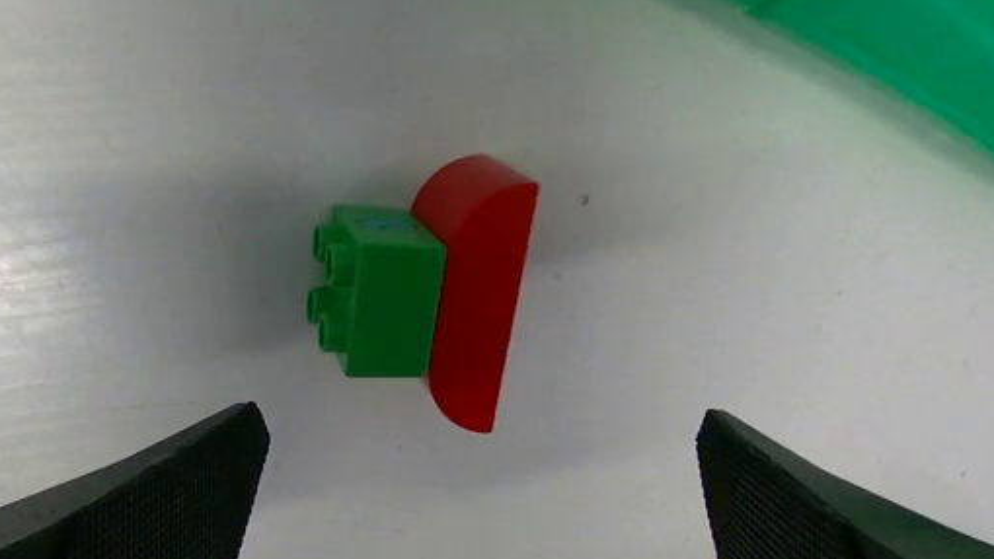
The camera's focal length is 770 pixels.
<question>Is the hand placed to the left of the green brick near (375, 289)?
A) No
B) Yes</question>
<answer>A</answer>
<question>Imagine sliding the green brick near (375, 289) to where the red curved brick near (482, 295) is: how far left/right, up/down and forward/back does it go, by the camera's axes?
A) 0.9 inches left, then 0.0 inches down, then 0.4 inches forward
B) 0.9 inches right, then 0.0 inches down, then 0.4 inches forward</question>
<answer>B</answer>
